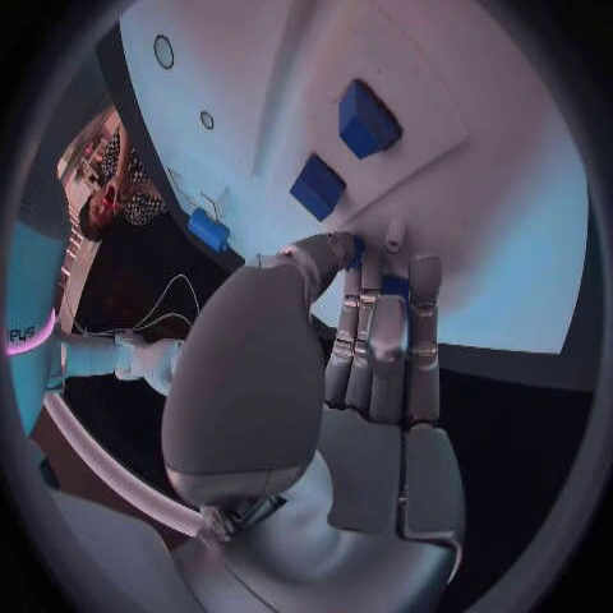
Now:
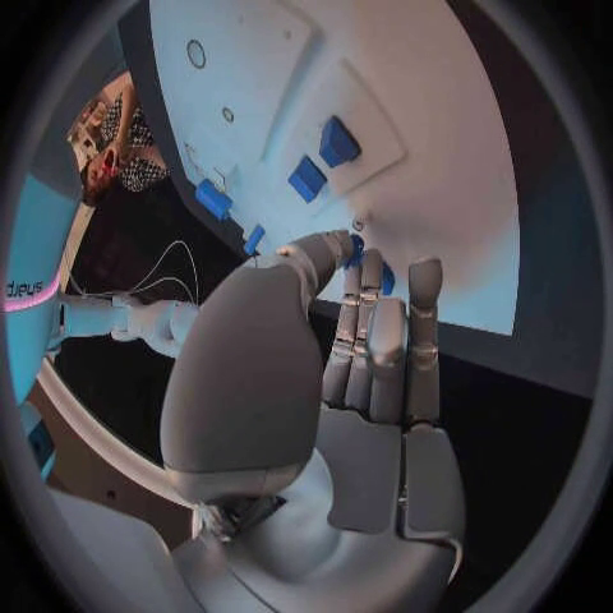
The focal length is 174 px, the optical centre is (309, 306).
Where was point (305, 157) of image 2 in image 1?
[313, 156]
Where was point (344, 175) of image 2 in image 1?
[374, 174]
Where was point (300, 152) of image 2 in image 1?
[306, 149]
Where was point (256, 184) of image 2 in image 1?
[251, 206]
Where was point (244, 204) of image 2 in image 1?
[243, 233]
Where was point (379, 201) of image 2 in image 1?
[422, 209]
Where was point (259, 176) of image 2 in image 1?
[255, 196]
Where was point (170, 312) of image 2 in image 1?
[172, 351]
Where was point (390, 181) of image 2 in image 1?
[439, 180]
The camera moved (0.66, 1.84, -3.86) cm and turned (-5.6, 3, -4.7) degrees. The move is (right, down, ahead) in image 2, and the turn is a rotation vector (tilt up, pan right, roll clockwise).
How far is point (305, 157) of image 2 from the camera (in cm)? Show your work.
Match in image 1: (313, 156)
Lens distortion: too large to triangulate
Estimated depth: about 10.6 cm
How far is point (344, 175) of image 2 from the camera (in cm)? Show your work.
Match in image 1: (374, 174)
Lens distortion: too large to triangulate
Estimated depth: about 10.3 cm
